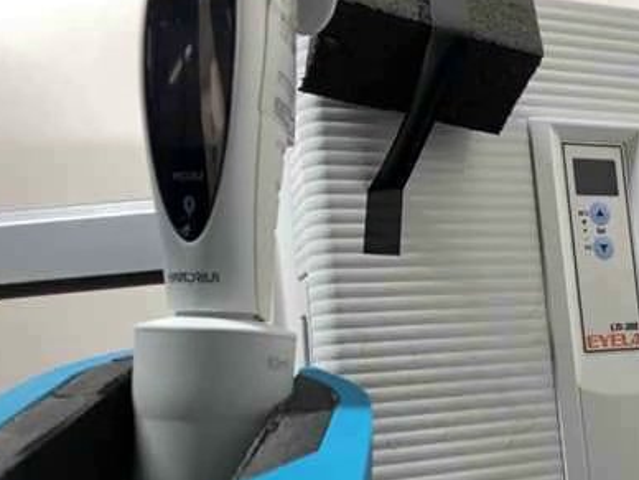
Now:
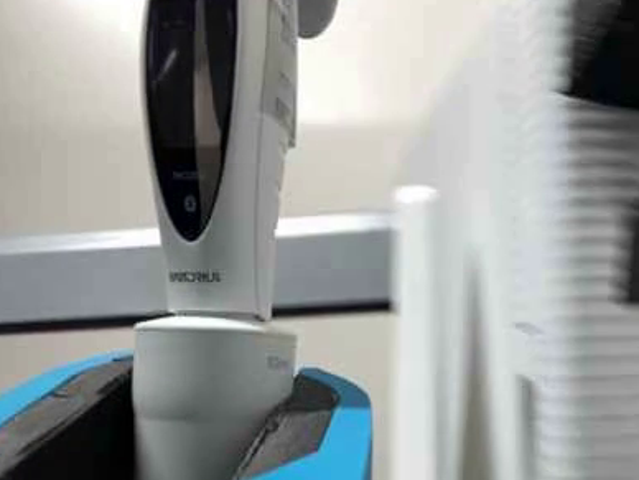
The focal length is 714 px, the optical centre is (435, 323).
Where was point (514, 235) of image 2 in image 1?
[291, 208]
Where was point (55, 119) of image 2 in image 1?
out of view
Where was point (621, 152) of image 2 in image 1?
[359, 139]
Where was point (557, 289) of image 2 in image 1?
[315, 244]
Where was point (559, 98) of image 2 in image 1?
[309, 97]
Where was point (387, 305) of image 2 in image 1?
hidden
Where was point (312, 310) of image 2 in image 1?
[127, 285]
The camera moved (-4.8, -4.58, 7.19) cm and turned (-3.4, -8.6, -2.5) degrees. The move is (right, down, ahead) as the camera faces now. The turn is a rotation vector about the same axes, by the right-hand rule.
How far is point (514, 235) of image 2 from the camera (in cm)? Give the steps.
Same point in image 1: (291, 208)
Lens distortion: small
Corrected for the turn = (291, 208) rotated by (3.4, 8.6, 2.5) degrees = (405, 163)
Parallax in x = 405 - 514 = -109 px
Pixels from centre = 405 - 435 = -30 px
Depth = (focal length × move right - pixels from centre × move ahead) / parallax = (714 × (-4.8) - (-30) × 7.19) / (-109) = (-3427.2 - (-215.7)) / (-109) = -3211.5 / (-109) = 29.5 cm
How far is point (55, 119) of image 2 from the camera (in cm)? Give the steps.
Same point in image 1: out of view, so can't triangulate
Estimated depth ≈ 101.7 cm
